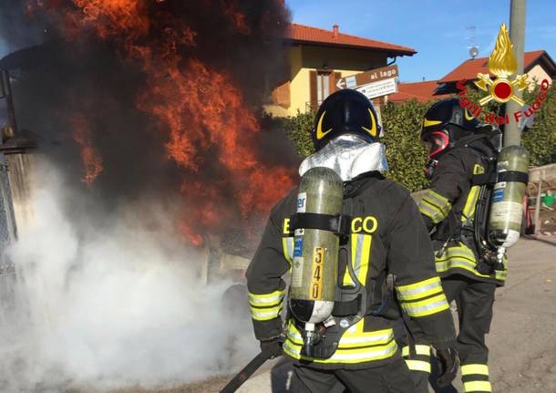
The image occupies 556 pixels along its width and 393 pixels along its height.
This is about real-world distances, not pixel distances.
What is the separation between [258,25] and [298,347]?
5590 mm

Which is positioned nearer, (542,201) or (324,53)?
(542,201)

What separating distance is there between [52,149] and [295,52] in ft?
42.0

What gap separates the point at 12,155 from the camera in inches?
189

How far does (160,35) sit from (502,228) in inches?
179

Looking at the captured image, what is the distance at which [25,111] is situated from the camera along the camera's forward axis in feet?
18.4

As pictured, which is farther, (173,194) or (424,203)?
(173,194)

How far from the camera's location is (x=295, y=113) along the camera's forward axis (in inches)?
542

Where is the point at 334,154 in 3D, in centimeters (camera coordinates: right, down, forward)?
(24, -18, 204)

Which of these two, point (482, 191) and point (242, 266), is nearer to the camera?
point (482, 191)

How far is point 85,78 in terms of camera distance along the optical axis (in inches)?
226

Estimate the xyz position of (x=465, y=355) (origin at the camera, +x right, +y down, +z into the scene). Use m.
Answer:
(1.24, 1.05, 3.18)

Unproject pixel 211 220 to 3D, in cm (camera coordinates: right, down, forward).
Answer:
(-93, 33, 671)

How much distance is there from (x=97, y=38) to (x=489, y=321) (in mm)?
4961

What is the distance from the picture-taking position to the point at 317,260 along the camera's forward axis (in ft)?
5.96

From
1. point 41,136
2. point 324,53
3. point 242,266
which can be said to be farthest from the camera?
point 324,53

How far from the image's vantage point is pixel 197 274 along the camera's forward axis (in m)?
6.28

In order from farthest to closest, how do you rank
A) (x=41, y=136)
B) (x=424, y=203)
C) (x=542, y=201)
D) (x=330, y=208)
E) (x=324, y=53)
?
1. (x=324, y=53)
2. (x=542, y=201)
3. (x=41, y=136)
4. (x=424, y=203)
5. (x=330, y=208)

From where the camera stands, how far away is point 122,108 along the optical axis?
234 inches

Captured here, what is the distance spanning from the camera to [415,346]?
312 centimetres

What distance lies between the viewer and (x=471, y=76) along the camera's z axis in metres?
29.2

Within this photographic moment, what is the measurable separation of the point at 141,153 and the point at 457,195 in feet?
14.2

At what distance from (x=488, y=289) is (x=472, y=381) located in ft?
1.96
